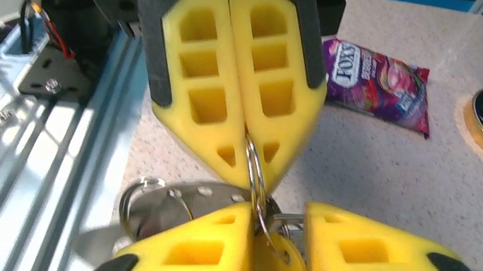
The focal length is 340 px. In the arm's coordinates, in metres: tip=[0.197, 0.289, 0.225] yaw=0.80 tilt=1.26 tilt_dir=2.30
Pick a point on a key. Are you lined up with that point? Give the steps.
Key: pixel (283, 267)
Going straight down, the gripper lands at: (277, 224)
Error right in the picture ≈ 0.004 m
Error up in the picture ≈ -0.009 m
Picture right, in the arm's axes = (cos(yaw), sin(yaw)) = (cos(0.80), sin(0.80)) = (0.697, 0.717)
Picture up, in the arm's axes = (-sin(yaw), cos(yaw)) = (-0.717, 0.697)
Move = error right * picture right + error up * picture up = 0.004 * (0.697, 0.717) + (-0.009) * (-0.717, 0.697) = (0.009, -0.003) m
Target = tip + move = (0.197, 0.289) + (0.009, -0.003) = (0.206, 0.286) m
Length of the move = sqrt(0.009^2 + (-0.003)^2) = 0.009 m
Lined up (within 0.02 m)? 0.009 < 0.02, so yes
